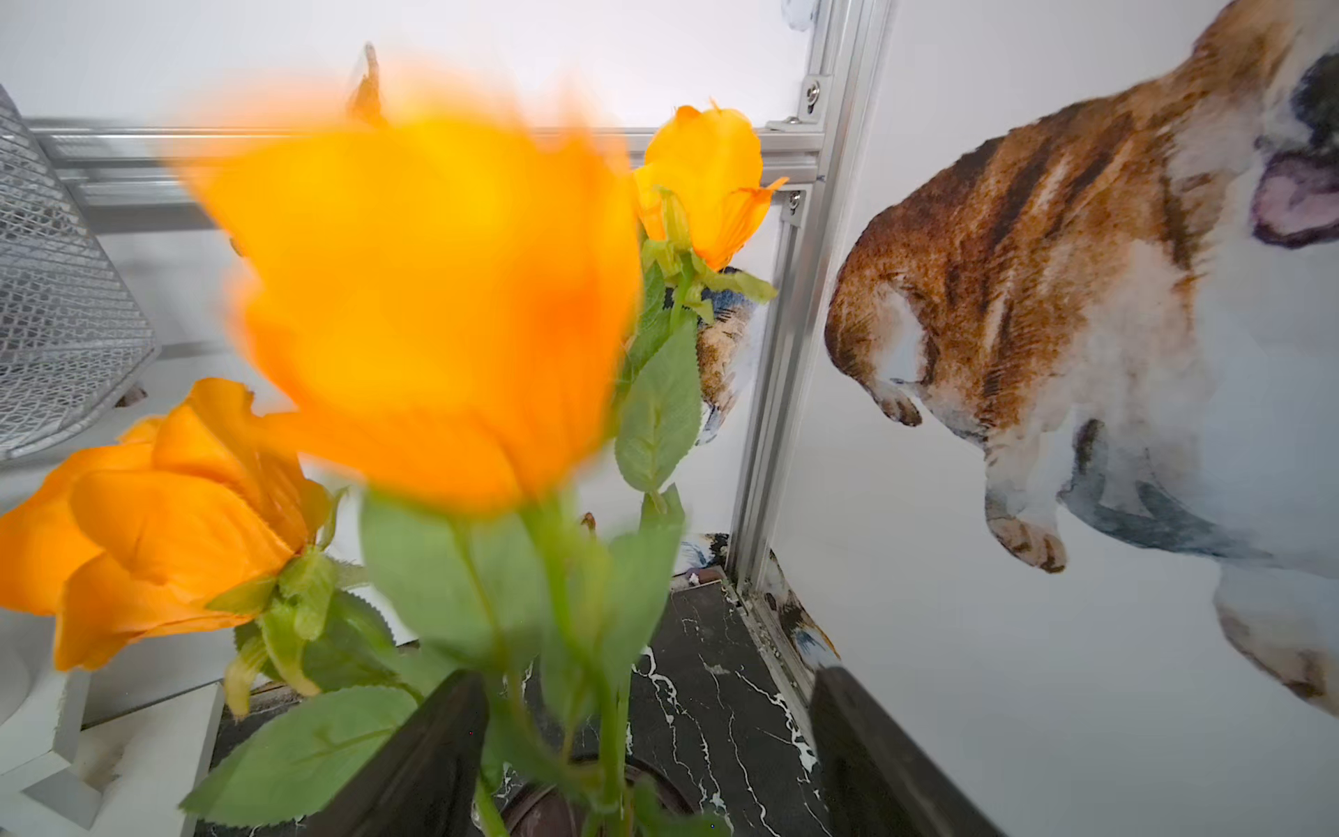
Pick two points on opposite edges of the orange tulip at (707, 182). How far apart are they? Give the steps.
True size ~ 5.4 cm
Edge pixels: (648, 147), (764, 216)
Size in pixels = sqrt((764 - 648)**2 + (216 - 147)**2) = 135 px
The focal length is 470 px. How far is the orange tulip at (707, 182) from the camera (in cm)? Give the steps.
Depth = focal length * true size / size in pixels = 470 * 5.4 / 135 = 18.8 cm
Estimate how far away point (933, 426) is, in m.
0.31
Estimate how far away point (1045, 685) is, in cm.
26.9
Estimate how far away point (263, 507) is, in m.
0.13
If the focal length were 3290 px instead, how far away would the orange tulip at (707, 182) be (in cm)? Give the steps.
Depth = focal length * true size / size in pixels = 3290 * 5.4 / 135 = 131.6 cm
